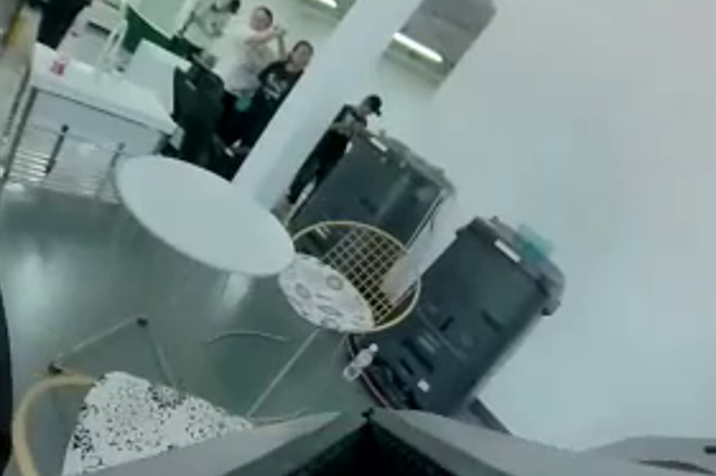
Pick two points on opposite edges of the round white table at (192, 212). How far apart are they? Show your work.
Real size ≈ 50.0 cm
Edges: (115, 173), (292, 262)
Size in pixels = √((292 − 115)² + (262 − 173)²) = 198 px
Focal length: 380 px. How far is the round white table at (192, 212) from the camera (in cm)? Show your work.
Distance = focal length × real size ÷ size in pixels = 380 × 50.0 ÷ 198 = 96.0 cm
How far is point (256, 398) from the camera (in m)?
1.444
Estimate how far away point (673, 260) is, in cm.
212.7
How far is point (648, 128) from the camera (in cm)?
228.6
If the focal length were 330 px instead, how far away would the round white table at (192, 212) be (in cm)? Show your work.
Distance = focal length × real size ÷ size in pixels = 330 × 50.0 ÷ 198 = 83.3 cm
